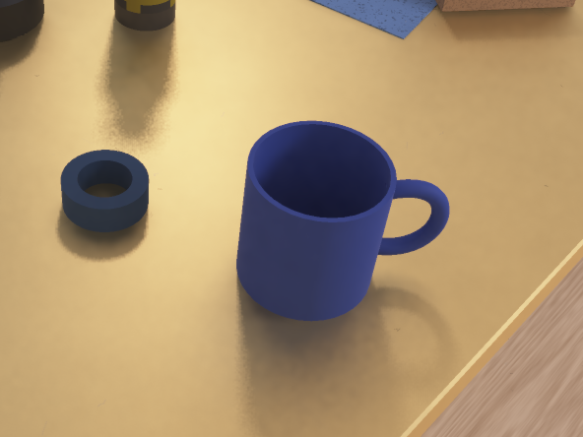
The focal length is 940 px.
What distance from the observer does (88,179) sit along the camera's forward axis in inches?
22.16

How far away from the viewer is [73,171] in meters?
0.55

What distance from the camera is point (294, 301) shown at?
0.50 m

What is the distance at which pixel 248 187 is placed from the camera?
48.2cm

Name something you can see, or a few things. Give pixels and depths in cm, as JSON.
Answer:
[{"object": "mug", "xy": [314, 249], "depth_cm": 47.4}]

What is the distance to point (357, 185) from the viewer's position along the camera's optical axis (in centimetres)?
53.1

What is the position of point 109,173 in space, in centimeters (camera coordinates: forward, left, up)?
(56.7, 11.0, 2.7)

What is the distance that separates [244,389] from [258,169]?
118mm

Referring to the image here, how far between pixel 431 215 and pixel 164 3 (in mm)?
281

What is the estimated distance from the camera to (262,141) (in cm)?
49.8

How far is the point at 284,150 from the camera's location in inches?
20.45

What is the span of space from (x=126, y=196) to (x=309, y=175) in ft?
0.35

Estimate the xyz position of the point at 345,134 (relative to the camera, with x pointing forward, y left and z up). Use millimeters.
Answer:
(515, -29, 46)

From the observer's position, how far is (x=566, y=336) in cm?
138.7
